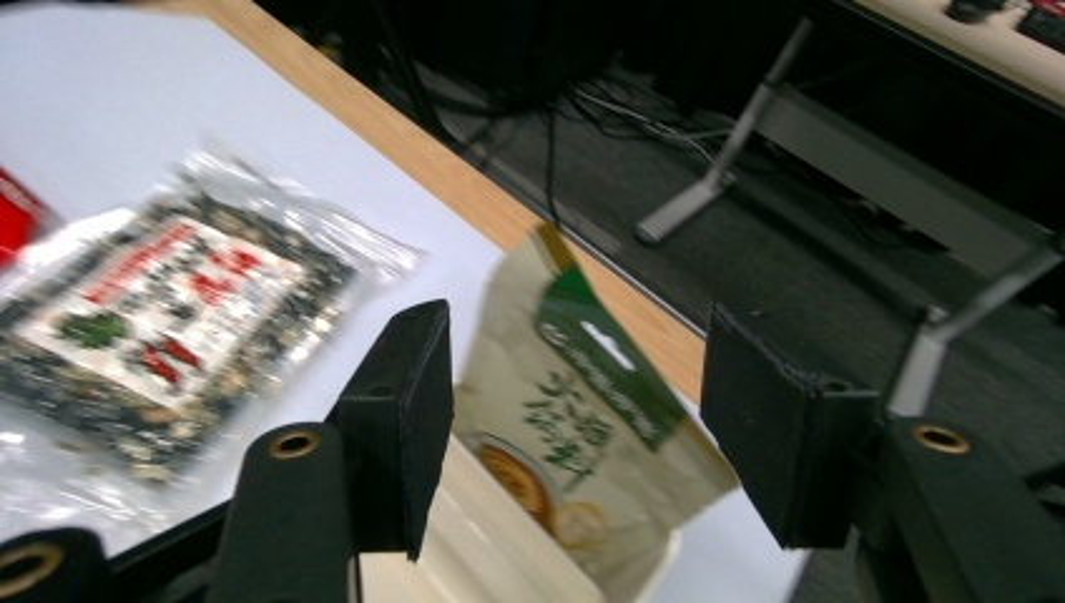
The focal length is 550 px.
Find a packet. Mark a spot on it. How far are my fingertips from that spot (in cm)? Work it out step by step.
Where the fingertips would meet: pixel (575, 333), depth ~ 11.2 cm
Packet: pixel (573, 423), depth ~ 25.1 cm
Forward = object depth - fingertip depth = 25.1 - 11.2 = 13.9 cm
Right of the fingertips ~ 1.0 cm
Down from the fingertips ~ 4.9 cm
Straight-line distance = sqrt(forward**2 + right**2 + down**2) = sqrt(13.9**2 + 1.0**2 + 4.9**2) = 14.8 cm
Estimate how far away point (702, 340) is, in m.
0.461
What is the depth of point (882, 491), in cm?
6.2
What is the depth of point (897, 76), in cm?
149.7
